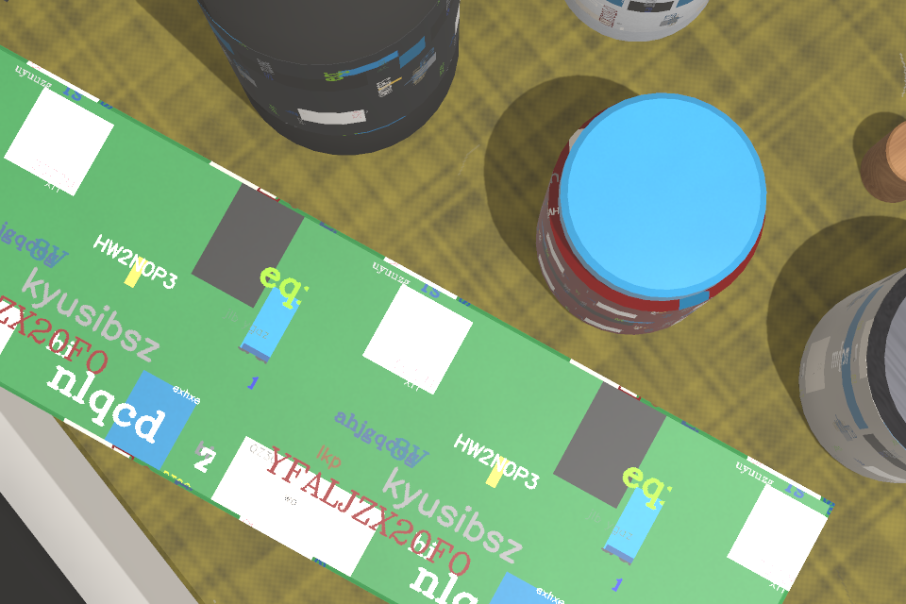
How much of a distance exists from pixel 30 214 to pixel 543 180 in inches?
13.41

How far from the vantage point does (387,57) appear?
22.18 inches

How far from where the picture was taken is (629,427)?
0.374 meters

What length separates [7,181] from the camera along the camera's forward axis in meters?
0.378

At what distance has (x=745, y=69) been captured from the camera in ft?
2.308

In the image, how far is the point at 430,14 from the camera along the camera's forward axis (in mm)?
556

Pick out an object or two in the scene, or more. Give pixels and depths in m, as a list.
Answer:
- jar (650, 213): 0.583 m

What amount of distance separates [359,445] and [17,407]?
1.184 metres

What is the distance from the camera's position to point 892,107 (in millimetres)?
702

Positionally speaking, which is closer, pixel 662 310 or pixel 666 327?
pixel 662 310

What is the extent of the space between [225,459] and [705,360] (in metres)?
0.345

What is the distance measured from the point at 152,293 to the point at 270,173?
327mm

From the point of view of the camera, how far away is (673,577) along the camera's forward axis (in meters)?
0.372

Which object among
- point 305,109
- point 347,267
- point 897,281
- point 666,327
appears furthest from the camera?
point 666,327

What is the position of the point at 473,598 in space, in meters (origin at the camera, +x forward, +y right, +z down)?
(0.371, 0.004, 0.053)

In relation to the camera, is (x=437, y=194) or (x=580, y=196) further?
(x=437, y=194)

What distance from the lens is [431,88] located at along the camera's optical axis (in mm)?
655

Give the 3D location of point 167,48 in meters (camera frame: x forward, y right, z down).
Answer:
(0.704, -0.096, -0.086)
